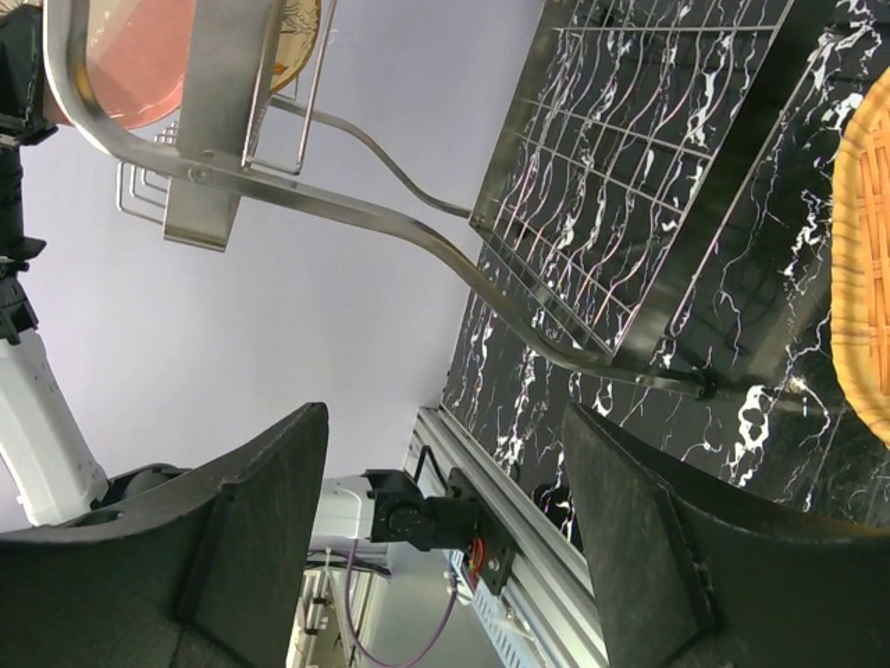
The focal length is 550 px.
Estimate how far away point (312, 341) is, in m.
0.885
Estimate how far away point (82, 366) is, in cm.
79.1
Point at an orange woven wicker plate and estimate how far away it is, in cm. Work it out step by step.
Pixel: (860, 230)
Endpoints: (860, 106), (860, 416)
Apparent size = 416 - 106 = 310 px
True size ~ 15.1 cm
Distance = focal length * true size / apparent size = 550 * 15.1 / 310 = 26.8 cm
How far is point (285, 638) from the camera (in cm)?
10.9
